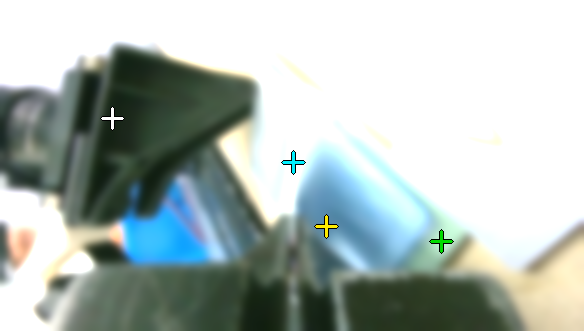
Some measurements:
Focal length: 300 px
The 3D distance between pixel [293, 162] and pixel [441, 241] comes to 9.0 cm.
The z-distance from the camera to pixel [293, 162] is 17.2 cm.
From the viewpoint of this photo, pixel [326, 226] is 16.0 cm away.
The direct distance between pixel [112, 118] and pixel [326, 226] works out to 13.3 cm.
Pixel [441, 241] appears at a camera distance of 10.6 cm.
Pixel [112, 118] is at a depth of 16.7 cm.
